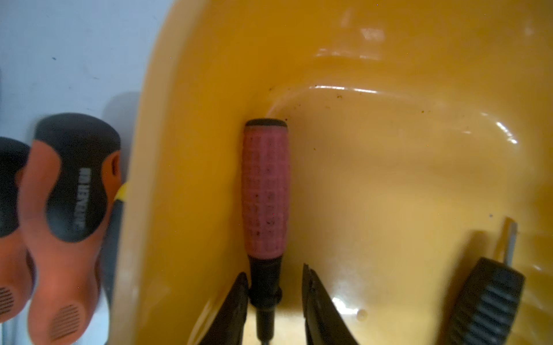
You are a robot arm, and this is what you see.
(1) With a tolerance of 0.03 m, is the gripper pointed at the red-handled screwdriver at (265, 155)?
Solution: No.
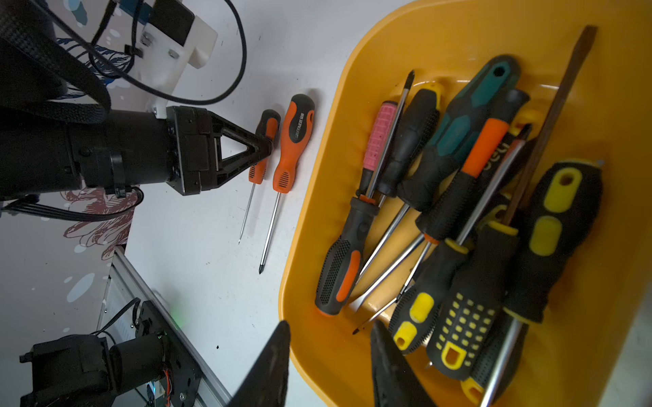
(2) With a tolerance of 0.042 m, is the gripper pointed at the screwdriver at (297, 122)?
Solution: No.
